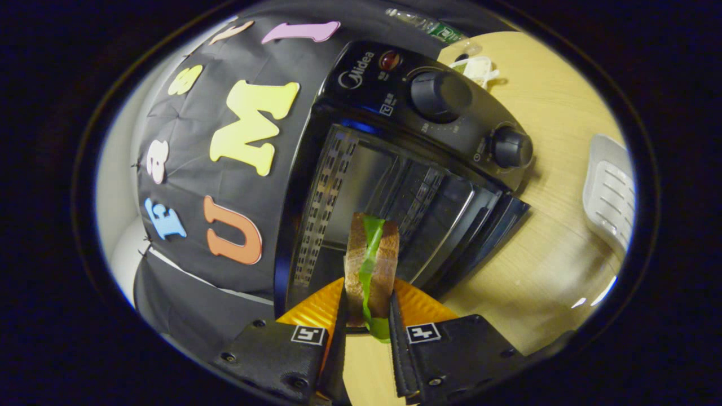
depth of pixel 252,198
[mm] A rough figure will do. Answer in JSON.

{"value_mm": 530}

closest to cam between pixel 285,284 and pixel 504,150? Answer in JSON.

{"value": "pixel 504,150"}

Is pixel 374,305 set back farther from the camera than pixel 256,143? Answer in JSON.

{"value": false}

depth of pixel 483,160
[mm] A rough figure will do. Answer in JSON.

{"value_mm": 98}

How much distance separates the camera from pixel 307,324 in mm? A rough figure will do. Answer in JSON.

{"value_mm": 71}

